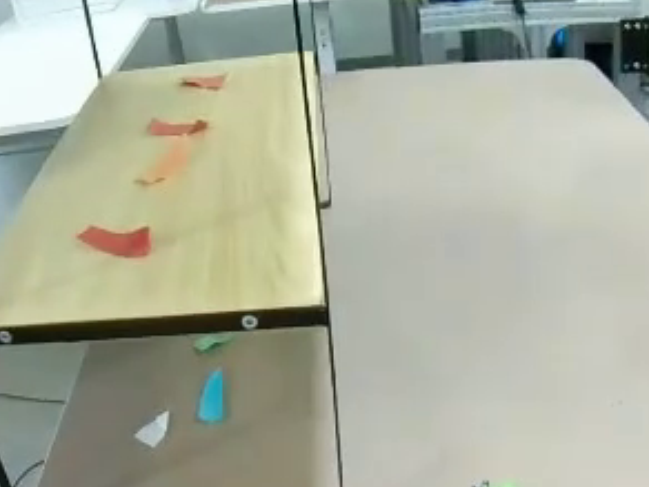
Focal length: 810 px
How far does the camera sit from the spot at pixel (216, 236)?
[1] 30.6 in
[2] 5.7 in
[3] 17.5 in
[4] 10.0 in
3
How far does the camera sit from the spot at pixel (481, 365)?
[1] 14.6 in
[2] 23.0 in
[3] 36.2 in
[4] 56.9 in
2
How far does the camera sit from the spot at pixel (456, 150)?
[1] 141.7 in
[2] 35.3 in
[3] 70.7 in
2
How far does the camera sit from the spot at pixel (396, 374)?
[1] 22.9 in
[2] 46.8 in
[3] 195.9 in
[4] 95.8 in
1
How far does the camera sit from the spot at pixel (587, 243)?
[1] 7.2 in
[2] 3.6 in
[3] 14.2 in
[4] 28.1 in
4
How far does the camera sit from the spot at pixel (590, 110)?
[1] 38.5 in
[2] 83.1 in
1
